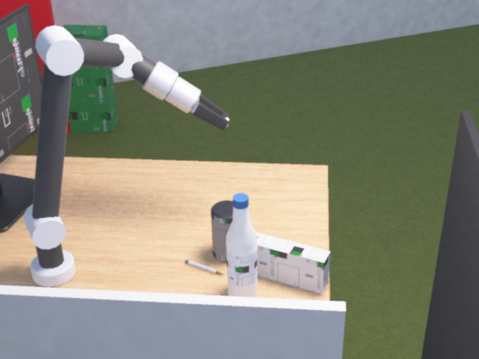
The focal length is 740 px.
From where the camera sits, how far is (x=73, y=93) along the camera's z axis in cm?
378.4

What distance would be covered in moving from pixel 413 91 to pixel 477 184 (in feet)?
8.975

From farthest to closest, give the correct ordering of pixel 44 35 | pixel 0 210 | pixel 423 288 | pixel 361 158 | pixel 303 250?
1. pixel 361 158
2. pixel 423 288
3. pixel 0 210
4. pixel 303 250
5. pixel 44 35

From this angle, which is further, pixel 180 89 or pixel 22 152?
pixel 22 152

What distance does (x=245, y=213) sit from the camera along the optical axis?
1.382m

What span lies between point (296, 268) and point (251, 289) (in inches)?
3.89

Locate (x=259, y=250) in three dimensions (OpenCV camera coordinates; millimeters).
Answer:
(40, 145, 1503)

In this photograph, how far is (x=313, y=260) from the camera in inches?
57.30

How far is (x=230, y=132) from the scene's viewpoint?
3885 millimetres

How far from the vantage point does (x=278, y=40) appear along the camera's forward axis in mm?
4653

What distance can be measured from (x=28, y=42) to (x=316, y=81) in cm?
277.6

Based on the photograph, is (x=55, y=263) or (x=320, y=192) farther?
(x=320, y=192)

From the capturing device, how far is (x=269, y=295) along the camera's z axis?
4.885 feet

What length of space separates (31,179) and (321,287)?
811 millimetres

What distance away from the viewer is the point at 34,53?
1821 millimetres

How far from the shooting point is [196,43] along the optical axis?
14.669ft

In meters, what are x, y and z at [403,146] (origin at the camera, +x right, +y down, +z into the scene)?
(0.823, -0.164, 3.722)

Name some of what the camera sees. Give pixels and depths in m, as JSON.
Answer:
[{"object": "pen", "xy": [203, 267], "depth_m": 1.556}]
